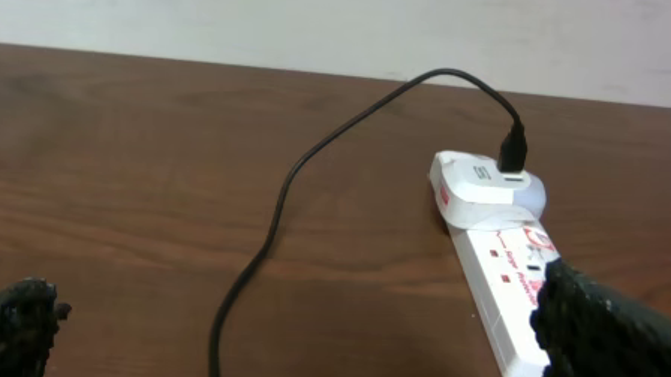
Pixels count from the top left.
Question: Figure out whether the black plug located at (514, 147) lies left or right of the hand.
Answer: right

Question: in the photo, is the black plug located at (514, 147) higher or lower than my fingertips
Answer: higher

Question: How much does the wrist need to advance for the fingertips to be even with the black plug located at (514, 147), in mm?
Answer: 259 millimeters

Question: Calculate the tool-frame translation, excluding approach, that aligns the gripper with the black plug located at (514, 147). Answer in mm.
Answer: 173 millimeters to the right, 83 millimeters down

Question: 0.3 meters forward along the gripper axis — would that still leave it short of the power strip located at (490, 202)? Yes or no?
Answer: no

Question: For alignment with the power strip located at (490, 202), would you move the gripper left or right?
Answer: right

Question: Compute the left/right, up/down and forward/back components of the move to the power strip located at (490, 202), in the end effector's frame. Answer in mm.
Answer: 144 millimeters to the right, 108 millimeters down, 220 millimeters forward

